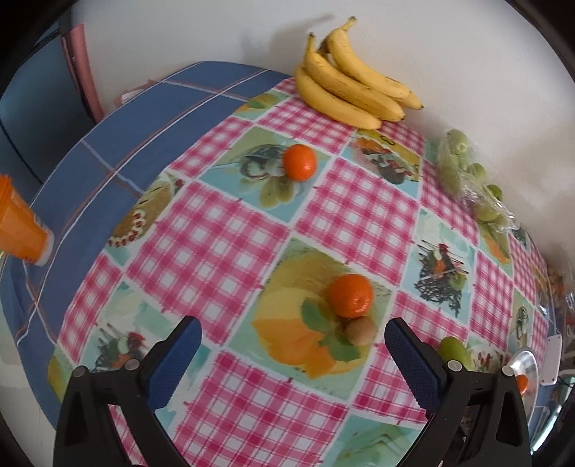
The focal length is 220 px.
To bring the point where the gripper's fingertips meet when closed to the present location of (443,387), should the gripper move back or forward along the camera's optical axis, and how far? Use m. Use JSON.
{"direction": "back", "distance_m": 0.077}

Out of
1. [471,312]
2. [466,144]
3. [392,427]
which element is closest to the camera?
[392,427]

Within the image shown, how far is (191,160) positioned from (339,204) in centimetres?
18.3

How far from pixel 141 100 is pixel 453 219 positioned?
589 millimetres

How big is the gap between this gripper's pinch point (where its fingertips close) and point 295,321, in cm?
5.5

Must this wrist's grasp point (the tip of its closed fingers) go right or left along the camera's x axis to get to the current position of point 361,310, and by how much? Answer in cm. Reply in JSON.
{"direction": "right", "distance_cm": 5.6}

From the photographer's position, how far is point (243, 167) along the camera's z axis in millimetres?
235

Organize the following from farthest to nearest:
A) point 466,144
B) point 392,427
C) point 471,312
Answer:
1. point 466,144
2. point 471,312
3. point 392,427

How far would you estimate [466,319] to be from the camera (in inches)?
7.85

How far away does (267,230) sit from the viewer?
20.8cm

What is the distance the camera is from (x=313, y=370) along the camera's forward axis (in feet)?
0.543

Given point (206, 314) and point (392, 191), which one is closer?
point (206, 314)

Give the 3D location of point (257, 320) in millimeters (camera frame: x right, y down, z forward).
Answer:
(-28, 57, 176)

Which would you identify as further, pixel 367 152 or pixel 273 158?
pixel 367 152

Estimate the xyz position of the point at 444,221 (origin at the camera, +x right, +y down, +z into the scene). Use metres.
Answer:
(0.208, -0.042, 0.246)

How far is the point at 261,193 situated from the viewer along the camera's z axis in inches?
8.81

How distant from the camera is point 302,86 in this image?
10.96 inches

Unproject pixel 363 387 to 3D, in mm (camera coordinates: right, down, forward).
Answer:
(64, 120, 163)

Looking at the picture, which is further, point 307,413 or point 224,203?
point 224,203

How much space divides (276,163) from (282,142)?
3.9cm

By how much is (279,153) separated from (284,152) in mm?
42

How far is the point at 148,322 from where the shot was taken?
0.159 m

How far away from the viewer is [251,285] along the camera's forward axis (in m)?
0.187

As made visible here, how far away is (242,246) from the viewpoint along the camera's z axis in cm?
19.9

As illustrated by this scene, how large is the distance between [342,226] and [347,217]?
0.014 metres

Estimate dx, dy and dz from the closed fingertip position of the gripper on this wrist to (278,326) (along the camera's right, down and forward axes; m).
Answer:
(-0.011, 0.027, 0.046)

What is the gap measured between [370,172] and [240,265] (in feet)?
0.643
